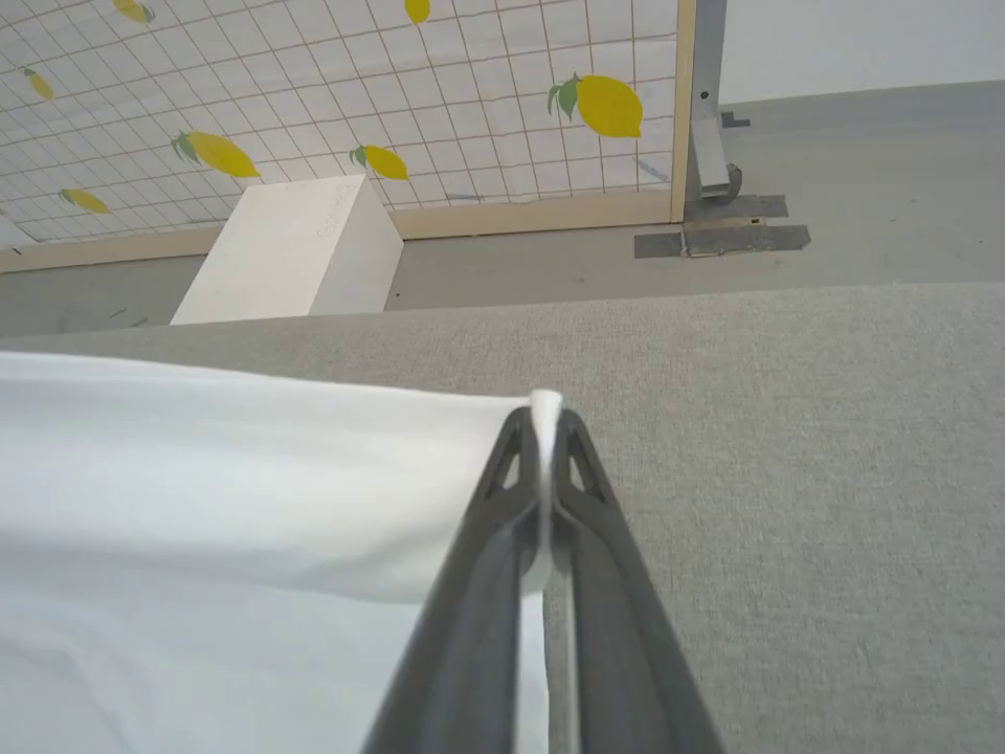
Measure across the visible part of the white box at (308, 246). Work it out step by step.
Physical size: about 29.3 cm
Endpoints: (209, 253), (402, 241)
Size in pixels = sqrt((402 - 209)^2 + (253 - 241)^2) = 193 px
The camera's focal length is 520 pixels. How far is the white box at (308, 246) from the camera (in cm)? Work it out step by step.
Depth = focal length * physical size / size in pixels = 520 * 29.3 / 193 = 78.9 cm
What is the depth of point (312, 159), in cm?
78.5
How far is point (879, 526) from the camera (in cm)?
20.8
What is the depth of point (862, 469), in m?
0.222
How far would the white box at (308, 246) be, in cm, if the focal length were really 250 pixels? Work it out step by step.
Depth = focal length * physical size / size in pixels = 250 * 29.3 / 193 = 38.0 cm
